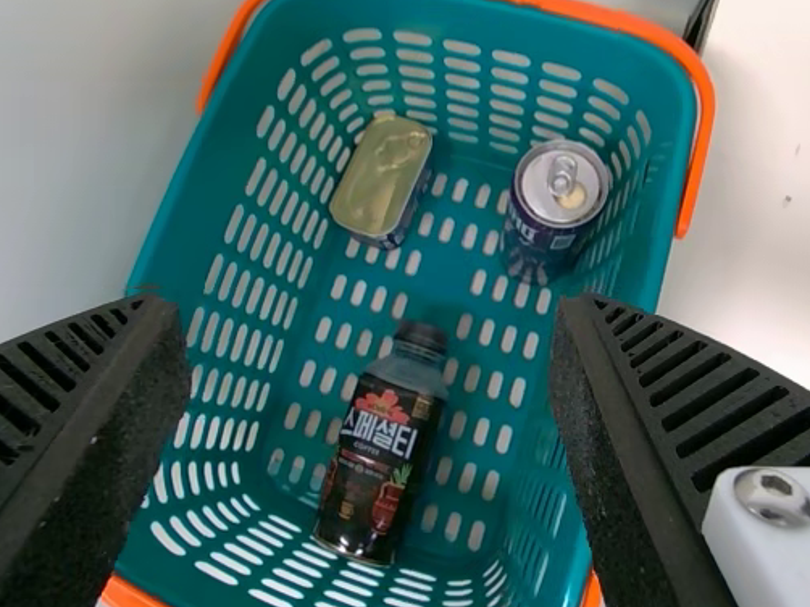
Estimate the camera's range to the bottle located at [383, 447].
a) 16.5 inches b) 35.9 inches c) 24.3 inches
a

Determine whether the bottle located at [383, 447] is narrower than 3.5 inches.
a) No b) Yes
b

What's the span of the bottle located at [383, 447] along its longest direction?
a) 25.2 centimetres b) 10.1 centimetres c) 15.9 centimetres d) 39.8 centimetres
c

